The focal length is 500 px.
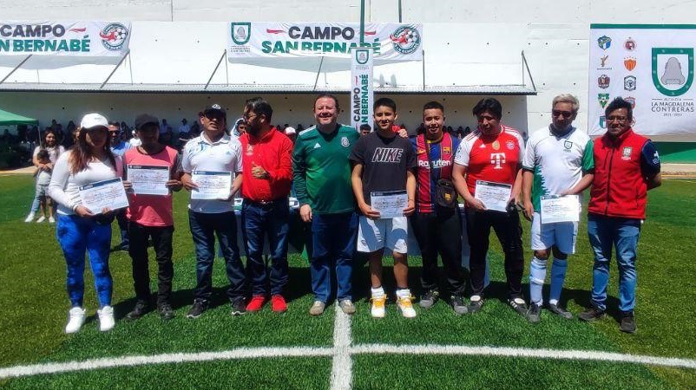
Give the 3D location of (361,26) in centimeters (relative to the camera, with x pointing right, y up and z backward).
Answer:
(55, 695, -2073)

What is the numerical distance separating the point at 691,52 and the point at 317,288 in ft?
82.5

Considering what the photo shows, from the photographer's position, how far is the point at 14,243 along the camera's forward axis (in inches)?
312

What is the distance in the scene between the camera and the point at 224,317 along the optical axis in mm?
4688

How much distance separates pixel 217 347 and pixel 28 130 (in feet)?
79.8

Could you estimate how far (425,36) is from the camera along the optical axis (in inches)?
945

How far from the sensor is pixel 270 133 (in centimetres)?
475

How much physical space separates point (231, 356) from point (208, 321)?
0.82 metres

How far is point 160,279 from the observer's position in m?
4.71

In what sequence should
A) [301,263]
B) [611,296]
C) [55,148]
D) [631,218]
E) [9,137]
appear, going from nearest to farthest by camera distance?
[631,218] → [611,296] → [301,263] → [55,148] → [9,137]

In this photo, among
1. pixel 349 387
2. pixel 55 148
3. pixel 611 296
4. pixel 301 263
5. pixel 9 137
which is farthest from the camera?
pixel 9 137

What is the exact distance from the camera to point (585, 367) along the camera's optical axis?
3.67 m

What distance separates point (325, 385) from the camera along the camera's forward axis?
3.44 meters

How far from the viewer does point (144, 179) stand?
14.6 ft

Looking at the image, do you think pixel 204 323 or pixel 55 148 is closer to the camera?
pixel 204 323

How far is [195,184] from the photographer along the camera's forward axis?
14.8ft

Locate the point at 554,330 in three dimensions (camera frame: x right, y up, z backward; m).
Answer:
(1.78, -1.17, -4.33)

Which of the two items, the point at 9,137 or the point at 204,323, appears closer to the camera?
the point at 204,323

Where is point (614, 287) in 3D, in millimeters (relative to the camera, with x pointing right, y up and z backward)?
(2968, -1028, -5602)

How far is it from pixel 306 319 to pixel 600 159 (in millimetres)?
2967

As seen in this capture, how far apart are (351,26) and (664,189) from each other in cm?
1425

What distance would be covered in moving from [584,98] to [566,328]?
22.5 meters

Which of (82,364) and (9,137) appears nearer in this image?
(82,364)
